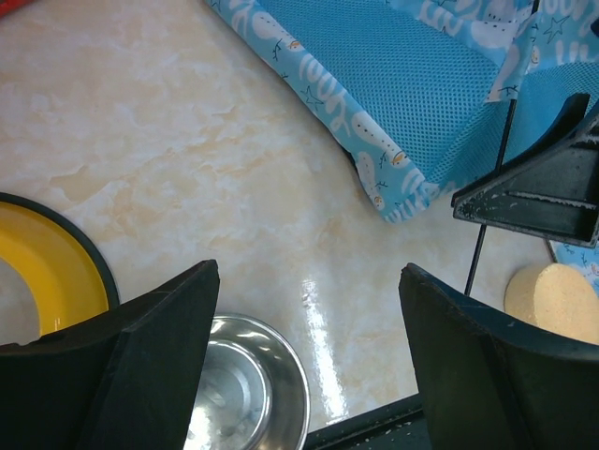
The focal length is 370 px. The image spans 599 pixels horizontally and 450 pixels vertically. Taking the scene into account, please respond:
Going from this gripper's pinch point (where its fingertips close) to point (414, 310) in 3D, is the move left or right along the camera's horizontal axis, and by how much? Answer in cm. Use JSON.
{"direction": "right", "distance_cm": 3.7}

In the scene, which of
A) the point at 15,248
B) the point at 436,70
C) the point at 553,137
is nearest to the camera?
the point at 15,248

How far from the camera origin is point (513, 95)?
0.861 ft

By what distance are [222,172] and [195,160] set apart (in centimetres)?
2.7

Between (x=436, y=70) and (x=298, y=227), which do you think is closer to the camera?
(x=436, y=70)

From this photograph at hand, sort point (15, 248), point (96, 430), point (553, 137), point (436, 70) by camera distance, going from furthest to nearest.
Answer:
point (436, 70) > point (553, 137) > point (15, 248) > point (96, 430)

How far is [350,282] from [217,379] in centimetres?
15.0

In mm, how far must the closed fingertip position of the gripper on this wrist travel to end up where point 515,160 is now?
174

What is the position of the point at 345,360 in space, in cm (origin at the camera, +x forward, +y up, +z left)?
(34.1, -12.6, -3.9)

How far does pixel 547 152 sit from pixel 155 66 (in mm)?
337

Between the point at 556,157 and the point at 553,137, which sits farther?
the point at 553,137

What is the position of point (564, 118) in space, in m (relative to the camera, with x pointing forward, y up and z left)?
(0.261, 0.077, -0.188)

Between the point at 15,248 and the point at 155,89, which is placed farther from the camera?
the point at 155,89

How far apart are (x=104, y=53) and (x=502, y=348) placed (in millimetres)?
393

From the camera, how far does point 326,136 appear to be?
15.58 inches

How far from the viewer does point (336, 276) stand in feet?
1.179

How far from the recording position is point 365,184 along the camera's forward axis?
359mm

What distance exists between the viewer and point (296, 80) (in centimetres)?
34.3

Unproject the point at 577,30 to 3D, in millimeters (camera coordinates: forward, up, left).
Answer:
(352, 189, -266)

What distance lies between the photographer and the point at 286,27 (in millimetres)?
344

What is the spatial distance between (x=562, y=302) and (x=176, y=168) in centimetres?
42.8

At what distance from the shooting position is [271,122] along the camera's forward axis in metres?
0.377

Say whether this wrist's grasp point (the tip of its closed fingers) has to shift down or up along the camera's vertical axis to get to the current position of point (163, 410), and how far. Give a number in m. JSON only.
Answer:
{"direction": "down", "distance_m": 0.030}

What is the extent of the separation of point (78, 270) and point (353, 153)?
252 millimetres

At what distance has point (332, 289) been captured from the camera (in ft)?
1.162

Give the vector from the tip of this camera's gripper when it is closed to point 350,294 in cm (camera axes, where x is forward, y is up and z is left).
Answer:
(21.0, -4.9, -4.4)

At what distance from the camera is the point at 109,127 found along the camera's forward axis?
322mm
